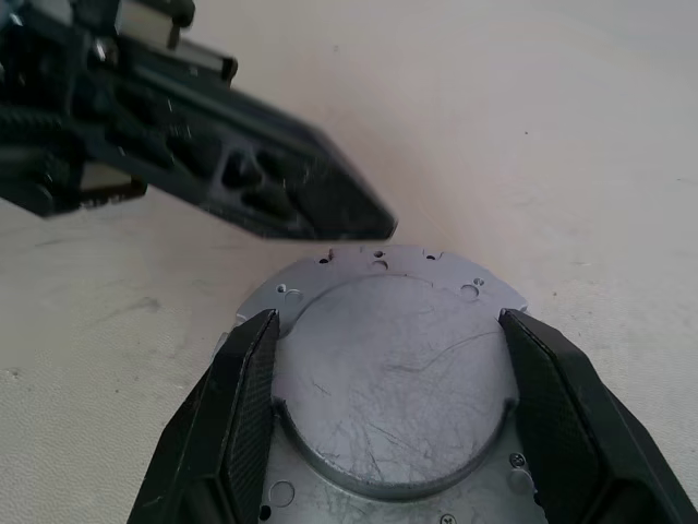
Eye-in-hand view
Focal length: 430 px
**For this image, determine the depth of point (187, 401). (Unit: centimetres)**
approx. 7.3 centimetres

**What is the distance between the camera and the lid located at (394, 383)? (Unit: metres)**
approx. 0.093 metres

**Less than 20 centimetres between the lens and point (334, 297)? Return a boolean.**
true

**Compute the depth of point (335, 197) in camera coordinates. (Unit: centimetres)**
approx. 9.2 centimetres

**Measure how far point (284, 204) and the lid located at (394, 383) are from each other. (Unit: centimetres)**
approx. 4.6 centimetres

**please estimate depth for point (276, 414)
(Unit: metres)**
approx. 0.093 metres

